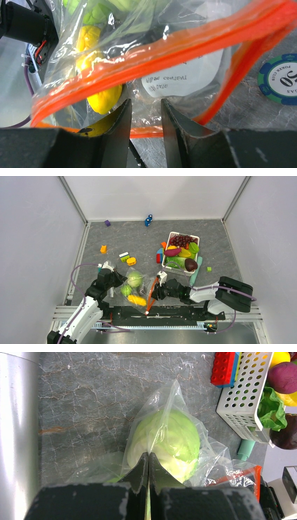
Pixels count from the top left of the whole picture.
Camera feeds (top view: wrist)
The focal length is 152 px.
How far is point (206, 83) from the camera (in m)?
0.148
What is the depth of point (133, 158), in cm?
18.4
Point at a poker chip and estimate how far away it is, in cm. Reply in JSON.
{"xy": [280, 79], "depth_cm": 11.8}
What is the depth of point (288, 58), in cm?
11.8
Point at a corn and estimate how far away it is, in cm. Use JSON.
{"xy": [103, 99], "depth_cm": 16.7}
